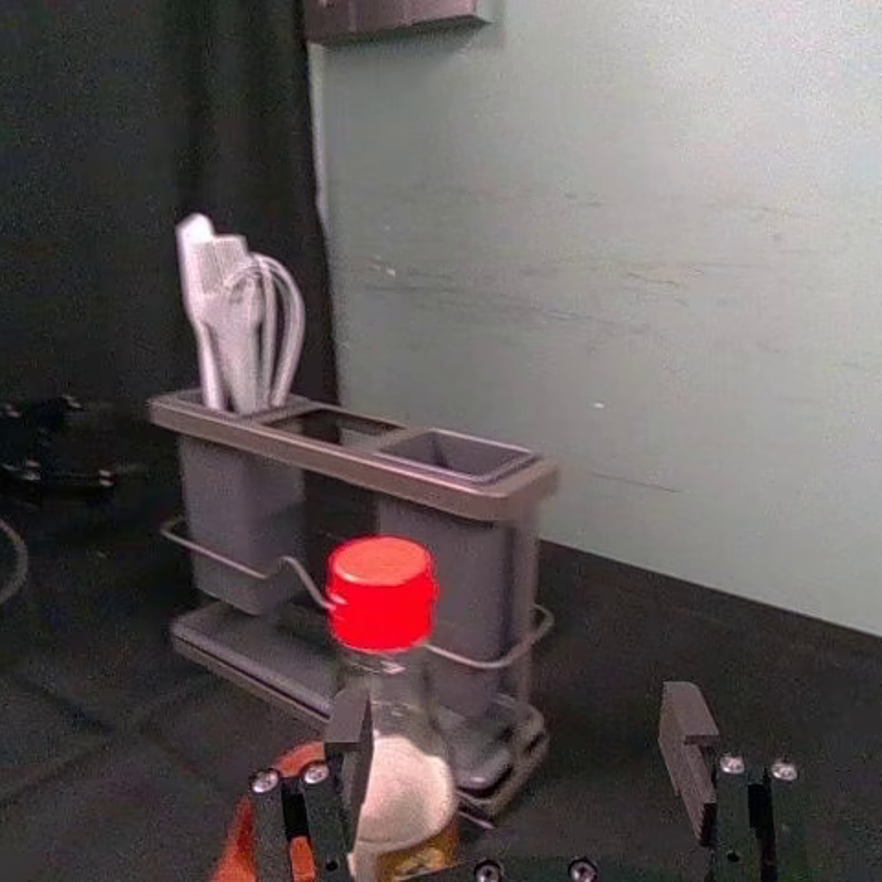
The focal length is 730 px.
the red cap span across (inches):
1.2
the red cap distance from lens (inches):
7.7
